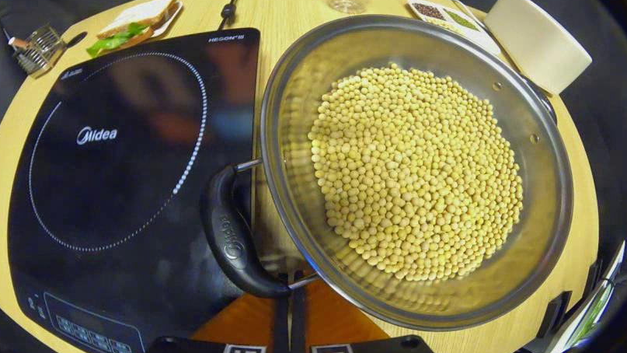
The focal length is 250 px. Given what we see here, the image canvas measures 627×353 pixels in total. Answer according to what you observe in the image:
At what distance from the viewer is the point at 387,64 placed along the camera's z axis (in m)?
0.20

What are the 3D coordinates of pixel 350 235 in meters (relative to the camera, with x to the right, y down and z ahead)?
(0.024, 0.043, 0.155)

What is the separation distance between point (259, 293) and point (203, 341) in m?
0.04

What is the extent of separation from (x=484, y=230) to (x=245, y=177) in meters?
0.19

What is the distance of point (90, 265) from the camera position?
0.10 meters

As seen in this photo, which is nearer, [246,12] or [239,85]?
[239,85]

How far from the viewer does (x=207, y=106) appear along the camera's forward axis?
0.506 ft

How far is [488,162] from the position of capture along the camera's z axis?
18.9cm

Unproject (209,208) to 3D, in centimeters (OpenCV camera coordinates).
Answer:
(-4.7, 1.7, 10.6)

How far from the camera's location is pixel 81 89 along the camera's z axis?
0.15m

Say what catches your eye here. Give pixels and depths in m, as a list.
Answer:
- cooktop [123, 185]: 0.124 m
- pot [411, 169]: 0.177 m
- handle [232, 239]: 0.101 m

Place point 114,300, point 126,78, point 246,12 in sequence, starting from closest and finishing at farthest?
1. point 114,300
2. point 126,78
3. point 246,12

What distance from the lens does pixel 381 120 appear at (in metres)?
0.19

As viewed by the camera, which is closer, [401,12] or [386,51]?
[386,51]

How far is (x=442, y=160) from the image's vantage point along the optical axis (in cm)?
18.3

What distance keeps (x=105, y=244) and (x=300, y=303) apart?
0.12 m

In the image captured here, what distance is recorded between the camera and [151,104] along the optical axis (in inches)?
5.92

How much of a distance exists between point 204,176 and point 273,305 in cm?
8.9
